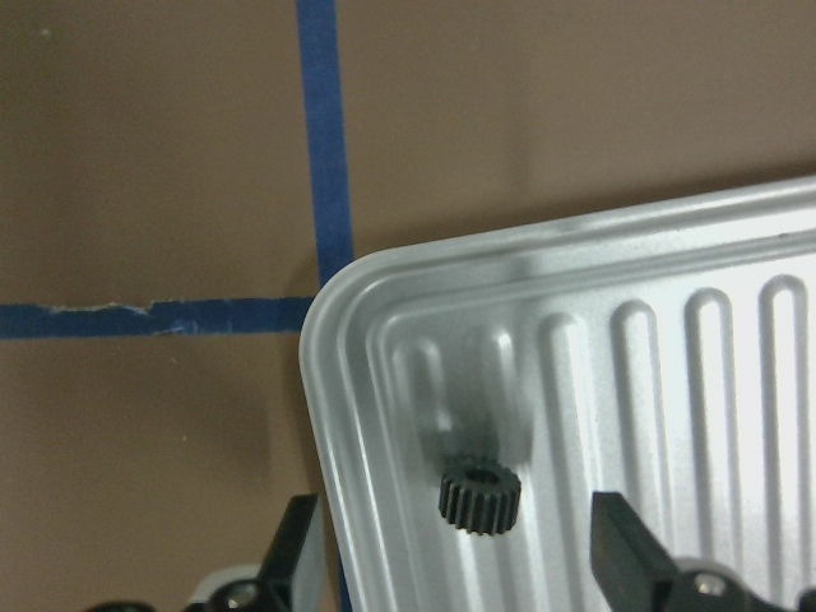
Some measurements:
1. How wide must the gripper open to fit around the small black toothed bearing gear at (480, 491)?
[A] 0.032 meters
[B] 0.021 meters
B
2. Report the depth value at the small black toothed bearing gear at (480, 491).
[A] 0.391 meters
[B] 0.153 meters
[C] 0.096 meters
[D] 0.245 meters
B
